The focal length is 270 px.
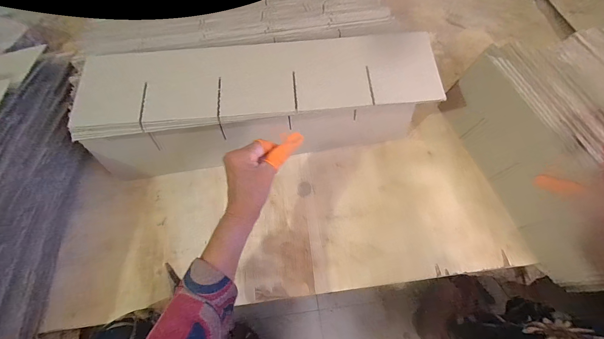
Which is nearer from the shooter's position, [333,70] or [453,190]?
[333,70]

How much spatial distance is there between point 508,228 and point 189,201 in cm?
55.5

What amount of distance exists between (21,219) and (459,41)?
2.933ft

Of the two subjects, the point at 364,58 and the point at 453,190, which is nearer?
the point at 364,58

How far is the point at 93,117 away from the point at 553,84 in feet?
2.25

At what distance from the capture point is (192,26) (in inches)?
19.62

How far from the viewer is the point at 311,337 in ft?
2.30

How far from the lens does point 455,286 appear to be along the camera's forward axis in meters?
0.61

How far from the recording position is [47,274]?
43.8cm

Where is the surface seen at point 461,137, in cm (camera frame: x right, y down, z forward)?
(30.1, -6.1, 51.2)

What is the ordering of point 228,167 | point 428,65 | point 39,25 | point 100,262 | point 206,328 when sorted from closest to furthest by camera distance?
point 206,328
point 228,167
point 428,65
point 100,262
point 39,25

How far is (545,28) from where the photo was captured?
61.6 cm

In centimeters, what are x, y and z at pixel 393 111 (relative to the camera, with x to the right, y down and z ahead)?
(17.3, -10.9, 51.2)

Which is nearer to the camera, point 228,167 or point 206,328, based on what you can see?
point 206,328

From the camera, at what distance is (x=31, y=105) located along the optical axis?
420 millimetres

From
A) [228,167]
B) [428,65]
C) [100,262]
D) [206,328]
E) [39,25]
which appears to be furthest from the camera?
[39,25]

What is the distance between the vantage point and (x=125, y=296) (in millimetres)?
430

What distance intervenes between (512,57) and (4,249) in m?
0.81

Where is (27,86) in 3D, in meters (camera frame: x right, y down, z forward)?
(-0.423, -0.129, 0.418)

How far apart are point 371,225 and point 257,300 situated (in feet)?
0.74

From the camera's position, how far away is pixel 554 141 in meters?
0.38

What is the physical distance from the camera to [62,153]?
0.46 metres

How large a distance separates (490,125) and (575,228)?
0.19 meters
